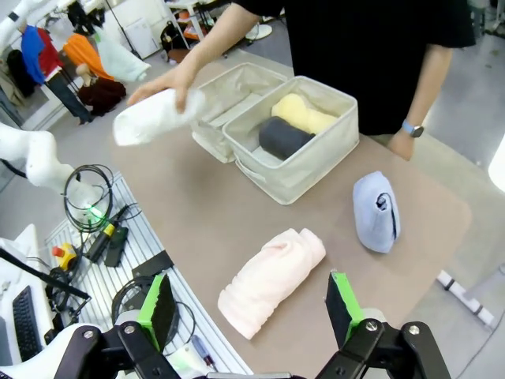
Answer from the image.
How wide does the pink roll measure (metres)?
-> 0.1 metres.
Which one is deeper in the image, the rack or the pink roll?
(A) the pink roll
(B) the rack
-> B
